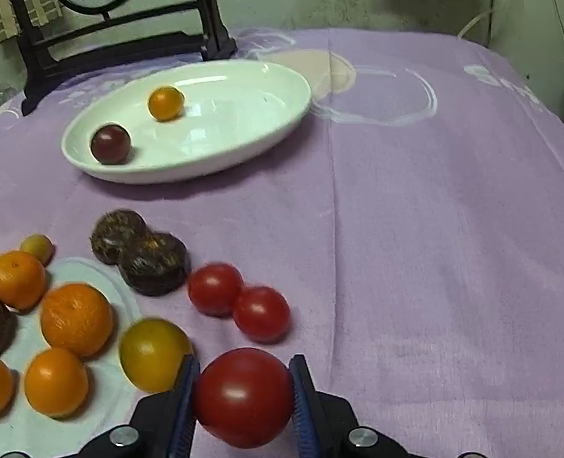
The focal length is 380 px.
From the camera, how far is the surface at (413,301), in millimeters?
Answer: about 203mm
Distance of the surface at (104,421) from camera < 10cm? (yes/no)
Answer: no
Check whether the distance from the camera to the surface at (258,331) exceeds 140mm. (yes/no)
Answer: yes
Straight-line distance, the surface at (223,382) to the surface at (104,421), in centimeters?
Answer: about 11.4cm
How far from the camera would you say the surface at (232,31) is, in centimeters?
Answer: about 63.2cm
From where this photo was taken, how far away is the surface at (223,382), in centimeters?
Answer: about 9.7cm
